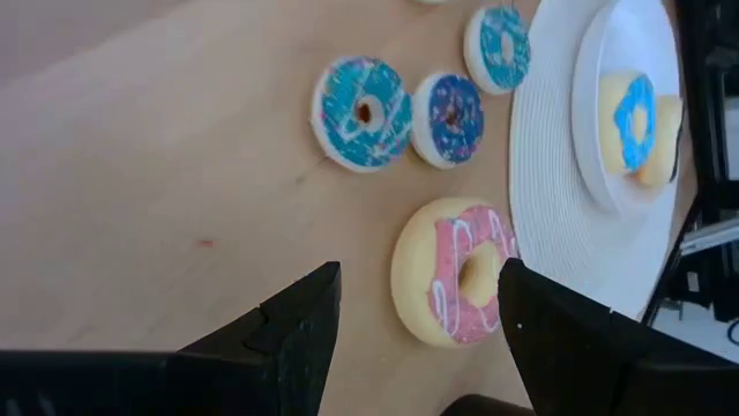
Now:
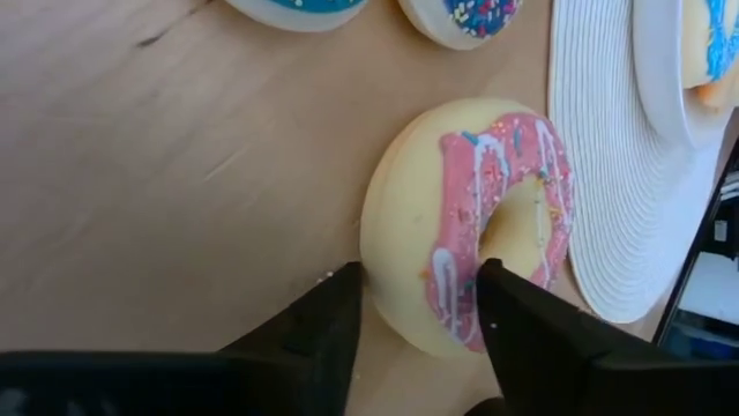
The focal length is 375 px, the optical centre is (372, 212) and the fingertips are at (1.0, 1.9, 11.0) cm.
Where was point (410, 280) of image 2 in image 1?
[419, 296]
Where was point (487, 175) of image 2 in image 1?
[461, 240]
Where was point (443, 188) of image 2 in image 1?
[437, 248]
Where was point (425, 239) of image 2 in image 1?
[427, 274]
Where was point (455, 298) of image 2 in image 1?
[445, 306]
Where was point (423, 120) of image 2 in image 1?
[423, 211]
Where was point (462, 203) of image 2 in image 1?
[447, 256]
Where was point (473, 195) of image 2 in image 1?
[453, 251]
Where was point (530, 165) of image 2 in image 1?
[485, 235]
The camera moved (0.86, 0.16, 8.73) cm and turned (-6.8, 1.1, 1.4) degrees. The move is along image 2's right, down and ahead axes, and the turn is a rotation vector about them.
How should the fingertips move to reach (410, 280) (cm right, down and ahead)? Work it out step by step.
In image 1: (419, 296)
Lens distortion: small
Corrected for the turn = (419, 296) rotated by (6.8, -1.1, -1.4) degrees = (412, 249)
Disparity in y = 249 - 280 = -31 px
Pixels from centre = 249 - 212 = 37 px
Depth = (focal length * move down - pixels from centre * move ahead) / disparity = (375 * 0.16 - 37 * 8.73) / (-31) = (60 - 323.01) / (-31) = -263.01 / (-31) = 8.5 cm
Right of the camera = (x - centre x) * depth / focal length = (410 - 372) * 8.5 / 375 = 0.9 cm
Down from the camera = (y - centre y) * depth / focal length = (280 - 212) * 8.5 / 375 = 1.5 cm
Offset = (right, down, depth) - fingertips = (0.9, 1.5, 8.5) - (1.0, 1.9, 11.0) = (-0.1, -0.4, -2.5) cm
Would the fingertips close on that exact spot? maybe
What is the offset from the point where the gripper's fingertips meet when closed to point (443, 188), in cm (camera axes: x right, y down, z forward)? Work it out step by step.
In image 1: (437, 248)
Lens distortion: small, but the point shifts too little to triangulate reliably
Depth by eye ~ 9.1 cm
Right of the camera = (x - centre x) * depth / focal length = (443 - 372) * 9.1 / 375 = 1.7 cm
Down from the camera = (y - centre y) * depth / focal length = (188 - 212) * 9.1 / 375 = -0.6 cm
Offset = (right, down, depth) - fingertips = (1.7, -0.6, 9.1) - (1.0, 1.9, 11.0) = (0.7, -2.5, -1.9) cm
Would the fingertips close on that exact spot? no
